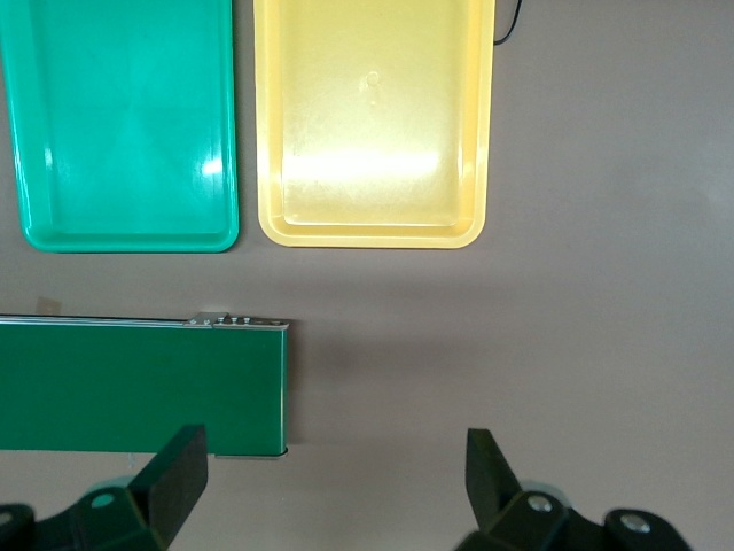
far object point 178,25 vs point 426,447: Point 426,447.
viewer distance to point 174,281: 547mm.
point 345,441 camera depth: 581mm.
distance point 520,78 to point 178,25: 402mm.
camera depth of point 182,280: 547mm.
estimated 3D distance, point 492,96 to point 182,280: 436mm.
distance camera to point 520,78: 522mm.
